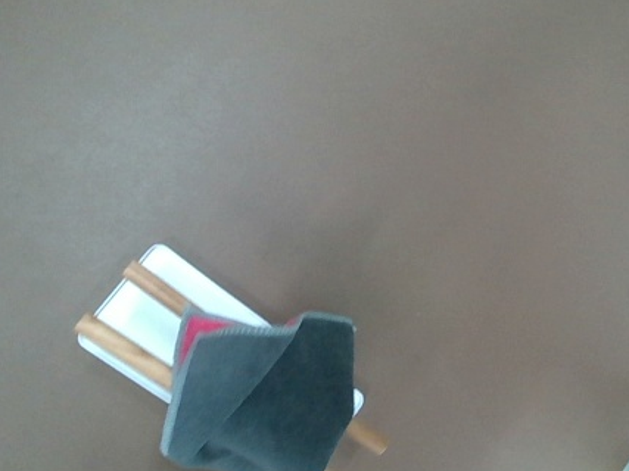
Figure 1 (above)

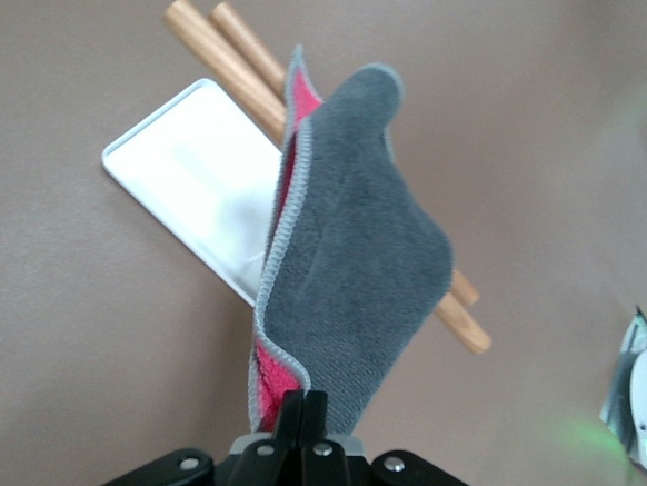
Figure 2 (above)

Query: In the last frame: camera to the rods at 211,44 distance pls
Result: Estimated at 19.3 cm.
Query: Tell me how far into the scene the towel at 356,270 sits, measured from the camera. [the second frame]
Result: Estimated at 18.6 cm.
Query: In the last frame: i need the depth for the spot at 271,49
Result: I'd say 37.3 cm.
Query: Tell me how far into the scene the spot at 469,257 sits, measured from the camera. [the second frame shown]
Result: That's 44.6 cm.
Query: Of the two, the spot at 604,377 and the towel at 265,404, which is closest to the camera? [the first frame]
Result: Pretty sure it's the towel at 265,404.
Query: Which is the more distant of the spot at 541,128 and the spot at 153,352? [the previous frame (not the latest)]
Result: Farther: the spot at 541,128
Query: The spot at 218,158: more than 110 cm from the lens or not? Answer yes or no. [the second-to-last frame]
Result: No.
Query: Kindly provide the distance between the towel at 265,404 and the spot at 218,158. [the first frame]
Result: The distance is about 22.9 cm.
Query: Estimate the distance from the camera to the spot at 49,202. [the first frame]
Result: The camera is 48.9 cm from the spot at 49,202.
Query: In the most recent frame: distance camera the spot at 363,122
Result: Estimated at 19.5 cm.
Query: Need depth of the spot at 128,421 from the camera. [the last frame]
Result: That's 26.1 cm.
